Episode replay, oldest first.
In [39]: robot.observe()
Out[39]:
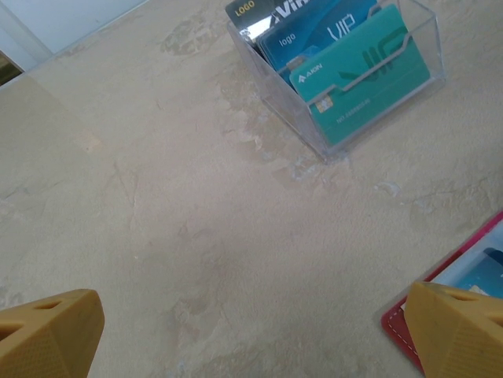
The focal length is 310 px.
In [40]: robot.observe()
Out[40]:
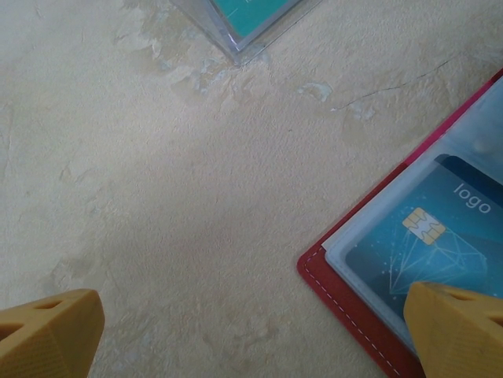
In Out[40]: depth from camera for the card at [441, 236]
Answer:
9.9 centimetres
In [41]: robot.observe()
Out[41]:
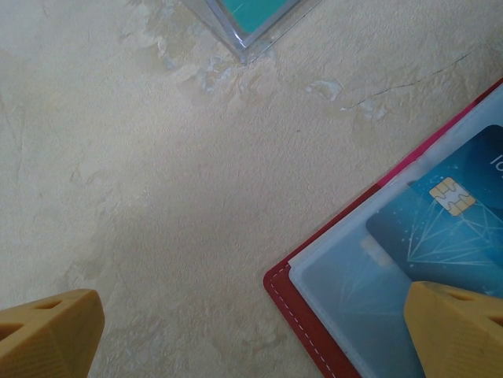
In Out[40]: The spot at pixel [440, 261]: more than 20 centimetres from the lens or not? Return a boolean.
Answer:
False
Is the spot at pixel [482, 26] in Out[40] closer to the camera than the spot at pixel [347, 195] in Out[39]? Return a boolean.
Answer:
True
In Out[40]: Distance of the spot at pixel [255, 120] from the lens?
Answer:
14.5 centimetres
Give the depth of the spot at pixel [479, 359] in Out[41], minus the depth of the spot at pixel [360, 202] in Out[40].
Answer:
-5.3 centimetres
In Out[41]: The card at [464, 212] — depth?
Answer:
9.6 centimetres
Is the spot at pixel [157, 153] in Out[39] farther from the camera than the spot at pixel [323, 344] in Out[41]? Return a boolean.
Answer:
True
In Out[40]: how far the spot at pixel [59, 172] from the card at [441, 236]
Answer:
19.1 centimetres
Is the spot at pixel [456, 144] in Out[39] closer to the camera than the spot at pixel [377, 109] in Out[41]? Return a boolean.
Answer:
False
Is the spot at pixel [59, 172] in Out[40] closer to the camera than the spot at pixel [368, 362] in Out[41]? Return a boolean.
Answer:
False
